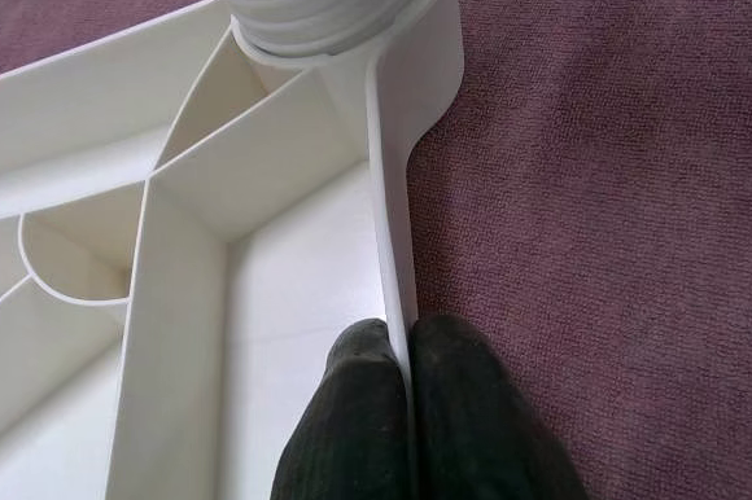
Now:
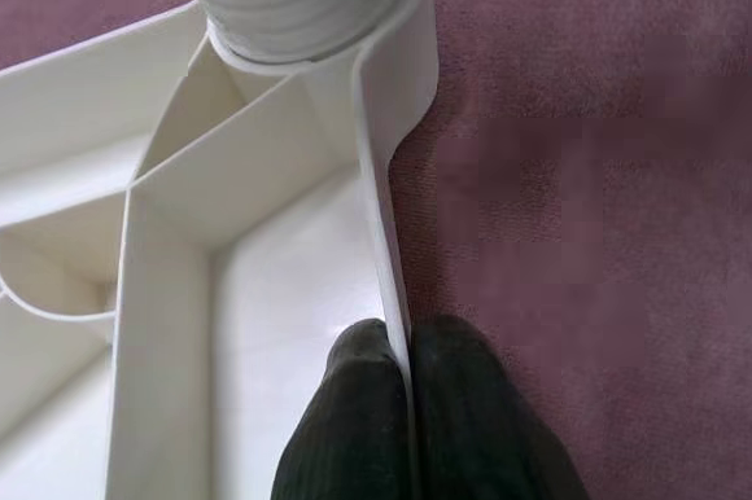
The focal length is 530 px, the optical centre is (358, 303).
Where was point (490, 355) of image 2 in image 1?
on the gripper
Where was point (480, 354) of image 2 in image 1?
on the gripper
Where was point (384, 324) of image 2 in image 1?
on the gripper
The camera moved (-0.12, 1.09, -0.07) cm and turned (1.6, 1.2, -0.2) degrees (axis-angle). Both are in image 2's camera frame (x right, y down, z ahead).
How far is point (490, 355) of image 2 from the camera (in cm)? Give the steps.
In image 1: it moves with the camera, so can't triangulate
Depth ≈ 7.7 cm
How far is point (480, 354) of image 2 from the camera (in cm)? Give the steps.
In image 1: it moves with the camera, so can't triangulate
Depth ≈ 7.5 cm
